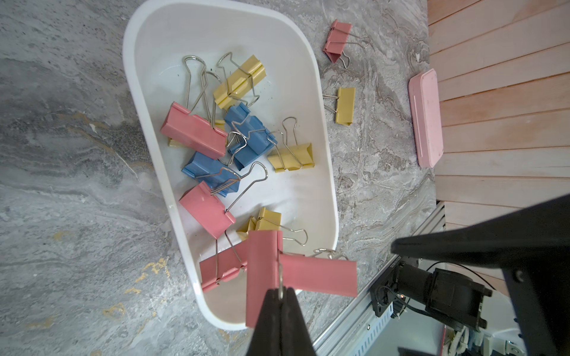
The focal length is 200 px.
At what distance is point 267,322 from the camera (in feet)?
0.231

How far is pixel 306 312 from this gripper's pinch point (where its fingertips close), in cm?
24.7

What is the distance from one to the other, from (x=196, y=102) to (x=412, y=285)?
1.573 ft

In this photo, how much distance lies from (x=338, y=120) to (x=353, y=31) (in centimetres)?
14.3

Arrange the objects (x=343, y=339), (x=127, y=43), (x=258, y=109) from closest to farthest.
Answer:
(x=127, y=43)
(x=258, y=109)
(x=343, y=339)

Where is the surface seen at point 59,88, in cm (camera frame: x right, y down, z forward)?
(-16.0, -6.4, 14.4)

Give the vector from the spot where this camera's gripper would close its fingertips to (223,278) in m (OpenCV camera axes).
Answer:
(-0.048, 0.027, 0.076)

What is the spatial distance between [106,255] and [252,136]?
158 mm

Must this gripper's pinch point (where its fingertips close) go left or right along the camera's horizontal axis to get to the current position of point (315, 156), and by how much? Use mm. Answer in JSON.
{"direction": "right", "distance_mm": 39}

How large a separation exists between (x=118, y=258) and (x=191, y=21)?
0.186 meters

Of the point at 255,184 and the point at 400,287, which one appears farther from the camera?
the point at 400,287

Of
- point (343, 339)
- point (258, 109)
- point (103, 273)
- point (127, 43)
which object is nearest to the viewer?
point (127, 43)

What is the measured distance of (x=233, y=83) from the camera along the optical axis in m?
0.179

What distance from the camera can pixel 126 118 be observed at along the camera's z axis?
0.549 feet

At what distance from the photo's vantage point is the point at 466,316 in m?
0.319

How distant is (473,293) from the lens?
323 millimetres

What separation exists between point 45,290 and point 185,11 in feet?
0.696

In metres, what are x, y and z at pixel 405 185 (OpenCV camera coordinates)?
(0.288, 0.008, 0.458)

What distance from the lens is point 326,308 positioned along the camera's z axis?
0.325m

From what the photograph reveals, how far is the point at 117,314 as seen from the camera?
17.2 centimetres

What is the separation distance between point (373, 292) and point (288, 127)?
0.353 metres

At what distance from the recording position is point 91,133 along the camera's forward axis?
156mm

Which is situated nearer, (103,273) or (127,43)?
(127,43)

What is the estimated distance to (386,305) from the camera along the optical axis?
42.1 centimetres

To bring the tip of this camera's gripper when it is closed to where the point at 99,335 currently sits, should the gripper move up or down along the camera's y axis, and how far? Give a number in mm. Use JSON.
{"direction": "down", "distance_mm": 69}

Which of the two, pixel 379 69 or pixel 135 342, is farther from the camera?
pixel 379 69

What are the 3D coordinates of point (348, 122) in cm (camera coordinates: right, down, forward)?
(10.7, -8.6, 30.8)
